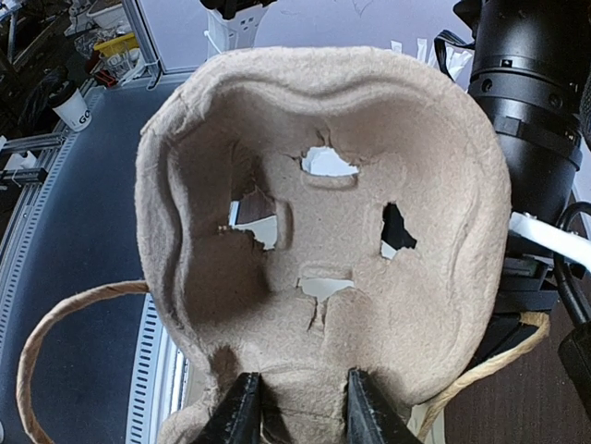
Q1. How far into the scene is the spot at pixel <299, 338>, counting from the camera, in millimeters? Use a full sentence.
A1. Looking through the camera, the spot at pixel <299, 338> is about 98 mm away.

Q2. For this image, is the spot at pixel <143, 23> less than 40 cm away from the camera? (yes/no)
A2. no

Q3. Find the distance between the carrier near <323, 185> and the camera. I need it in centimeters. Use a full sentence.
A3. Looking through the camera, the carrier near <323, 185> is about 10.3 cm away.

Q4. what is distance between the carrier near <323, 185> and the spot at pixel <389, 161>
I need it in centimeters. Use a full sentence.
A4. The straight-line distance between the carrier near <323, 185> and the spot at pixel <389, 161> is 2.3 cm.

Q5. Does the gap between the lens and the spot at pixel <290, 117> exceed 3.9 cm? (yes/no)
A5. yes

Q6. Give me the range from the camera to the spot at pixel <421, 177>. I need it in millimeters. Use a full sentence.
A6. Seen from the camera, the spot at pixel <421, 177> lies at a depth of 86 mm.

